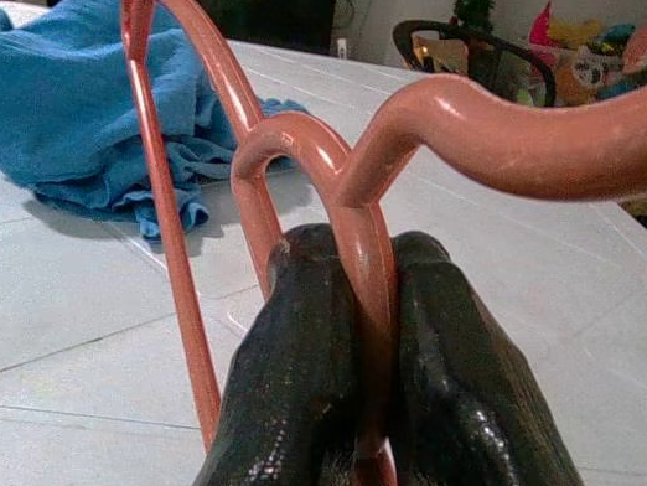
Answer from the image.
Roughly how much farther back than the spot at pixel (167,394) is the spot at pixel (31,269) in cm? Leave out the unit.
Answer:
5.1
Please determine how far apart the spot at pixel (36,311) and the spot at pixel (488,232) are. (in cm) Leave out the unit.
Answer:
26.2
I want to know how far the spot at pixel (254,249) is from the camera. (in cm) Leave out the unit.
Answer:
11.4
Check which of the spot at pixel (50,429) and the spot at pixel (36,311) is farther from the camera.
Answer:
spot at pixel (36,311)
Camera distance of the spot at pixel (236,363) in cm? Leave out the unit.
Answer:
6.4
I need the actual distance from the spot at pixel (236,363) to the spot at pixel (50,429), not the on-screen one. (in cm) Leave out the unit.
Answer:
12.6
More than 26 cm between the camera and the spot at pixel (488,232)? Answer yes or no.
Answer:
yes
